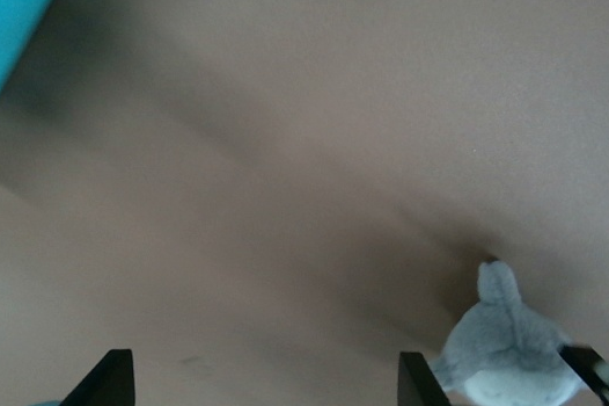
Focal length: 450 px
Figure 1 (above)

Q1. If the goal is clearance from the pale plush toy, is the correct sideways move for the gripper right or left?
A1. Left.

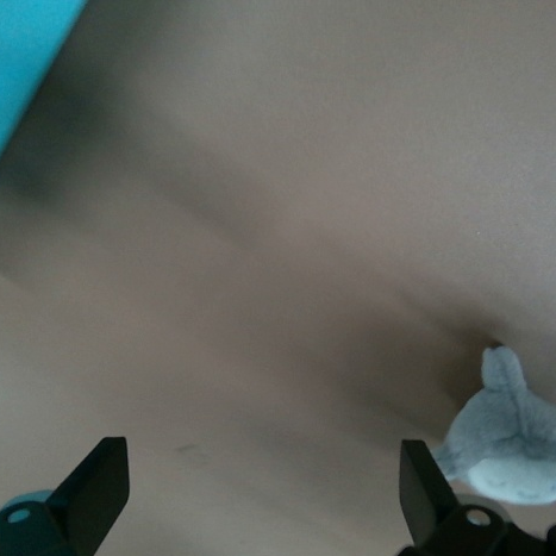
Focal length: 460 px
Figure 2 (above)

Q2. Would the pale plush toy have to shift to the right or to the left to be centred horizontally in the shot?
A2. Left.

